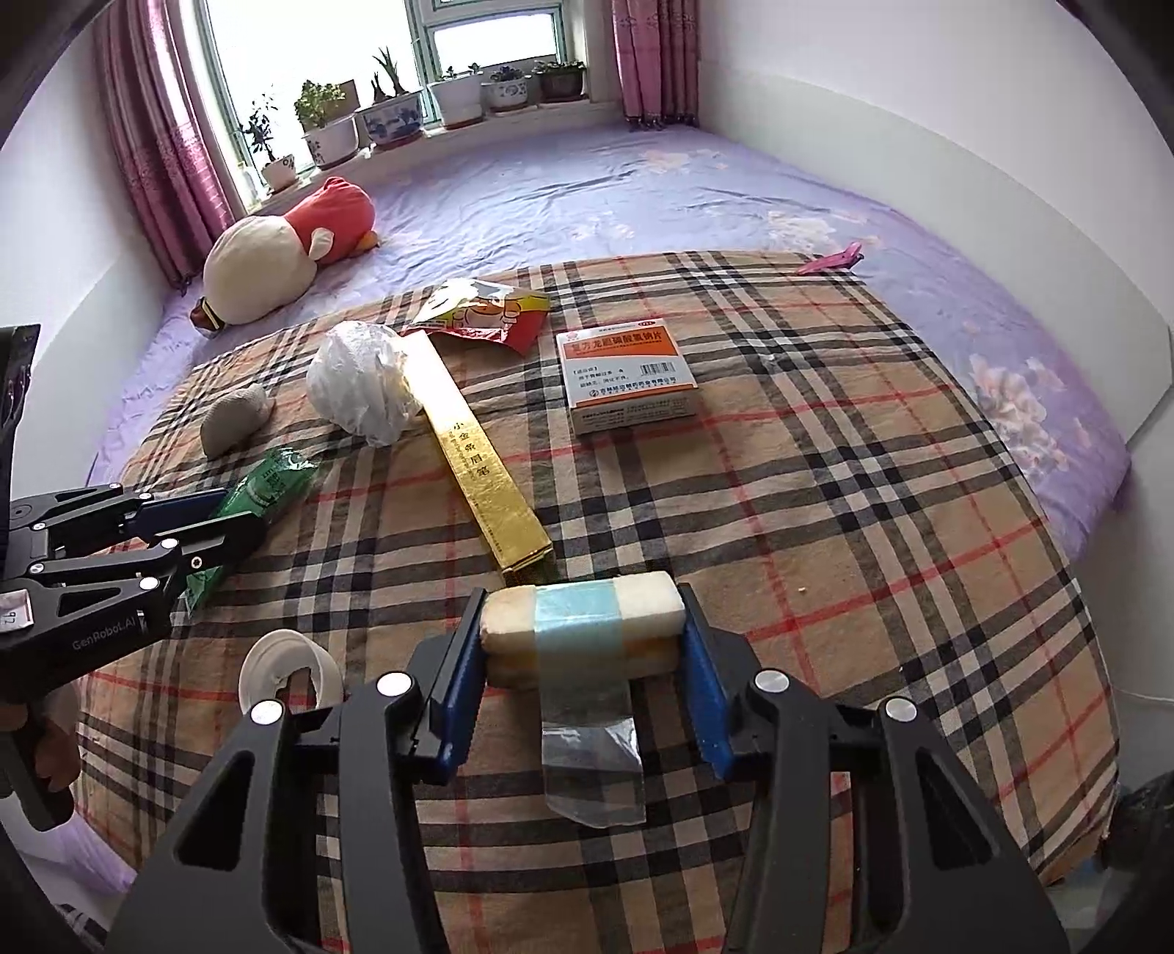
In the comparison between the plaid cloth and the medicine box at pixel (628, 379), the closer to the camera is the plaid cloth.
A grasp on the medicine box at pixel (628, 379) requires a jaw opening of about 2.0 inches.
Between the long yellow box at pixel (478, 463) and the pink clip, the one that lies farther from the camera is the pink clip.
